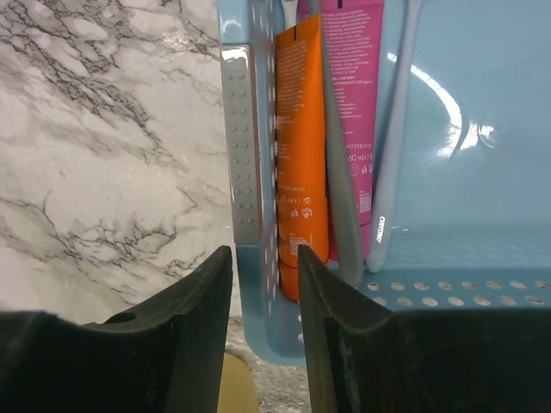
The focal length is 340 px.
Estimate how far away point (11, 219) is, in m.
0.240
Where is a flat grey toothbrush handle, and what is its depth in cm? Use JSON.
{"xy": [342, 189], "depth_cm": 18.3}
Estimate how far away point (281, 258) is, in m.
0.195
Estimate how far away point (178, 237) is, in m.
0.238
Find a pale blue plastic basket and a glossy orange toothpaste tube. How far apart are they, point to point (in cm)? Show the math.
Pale blue plastic basket: pixel (448, 288), depth ≈ 21.2 cm
Glossy orange toothpaste tube: pixel (300, 163), depth ≈ 17.5 cm
Offset in the image plane ≈ 12.1 cm
Depth offset = 21.2 - 17.5 = 3.7 cm
Straight-line distance = sqrt(offset in the image plane^2 + depth offset^2) = sqrt(12.1^2 + 3.7^2) = 12.7 cm
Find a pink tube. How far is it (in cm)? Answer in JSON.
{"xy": [353, 77], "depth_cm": 18.3}
